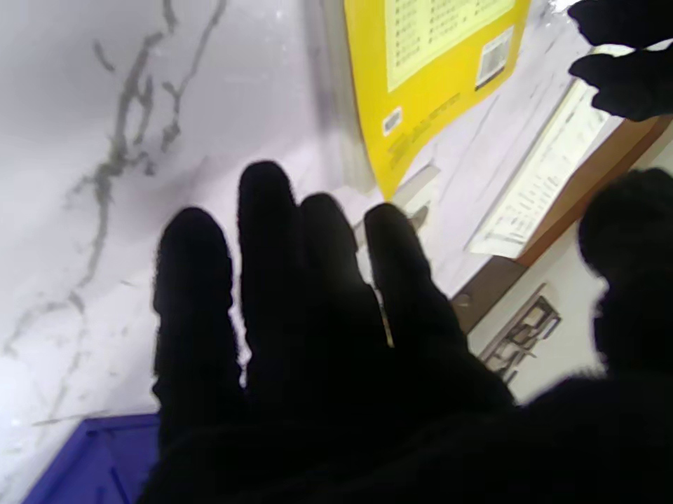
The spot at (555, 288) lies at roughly five hundred seventy-nine millimetres from the camera.
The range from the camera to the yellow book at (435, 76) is one hundred eighty-eight millimetres.
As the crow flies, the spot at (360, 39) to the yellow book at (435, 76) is sixty-one millimetres.
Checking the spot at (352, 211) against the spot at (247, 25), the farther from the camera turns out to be the spot at (352, 211).
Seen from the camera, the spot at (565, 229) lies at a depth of six hundred thirteen millimetres.
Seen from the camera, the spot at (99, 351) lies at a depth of one hundred fifty millimetres.
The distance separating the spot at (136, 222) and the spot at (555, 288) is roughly six hundred eight millimetres.
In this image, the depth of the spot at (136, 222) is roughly one hundred thirty-one millimetres.
